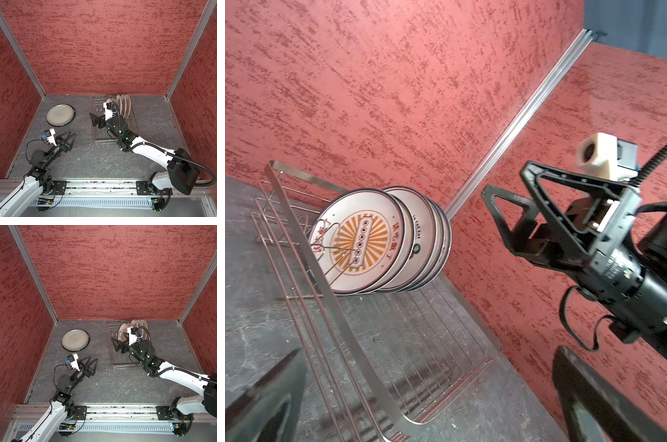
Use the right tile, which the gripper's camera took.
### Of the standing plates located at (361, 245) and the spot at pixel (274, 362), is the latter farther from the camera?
no

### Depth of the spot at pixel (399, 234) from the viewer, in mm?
402 millimeters

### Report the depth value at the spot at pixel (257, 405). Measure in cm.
6.6 centimeters

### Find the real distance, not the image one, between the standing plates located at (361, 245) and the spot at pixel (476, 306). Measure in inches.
23.4 inches

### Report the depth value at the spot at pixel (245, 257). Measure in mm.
343 millimeters

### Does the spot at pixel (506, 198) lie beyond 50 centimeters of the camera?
no

